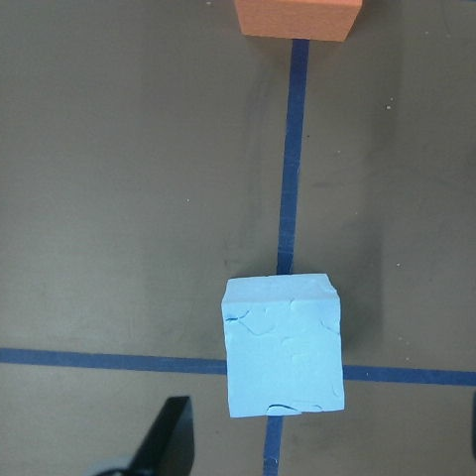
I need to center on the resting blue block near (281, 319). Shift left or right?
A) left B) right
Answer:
A) left
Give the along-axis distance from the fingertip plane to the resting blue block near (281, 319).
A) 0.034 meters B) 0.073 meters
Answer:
B) 0.073 meters
